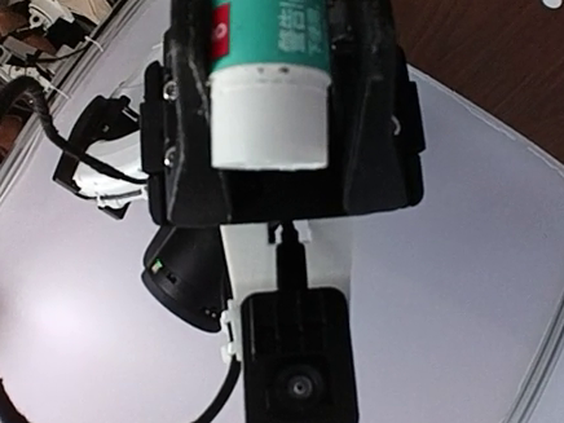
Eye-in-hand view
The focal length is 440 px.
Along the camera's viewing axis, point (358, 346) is 67.7 cm out.
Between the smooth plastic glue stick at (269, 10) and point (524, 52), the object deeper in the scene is point (524, 52).
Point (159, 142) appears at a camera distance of 15.0 cm.
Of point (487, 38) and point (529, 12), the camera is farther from point (487, 38).
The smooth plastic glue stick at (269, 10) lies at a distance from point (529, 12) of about 52.9 cm.
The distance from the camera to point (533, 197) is 72.6 cm.
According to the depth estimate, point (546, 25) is 44.0 cm from the camera.
